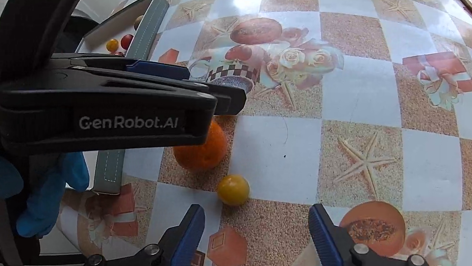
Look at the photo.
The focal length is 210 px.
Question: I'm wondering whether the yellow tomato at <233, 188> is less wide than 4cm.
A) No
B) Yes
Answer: B) Yes

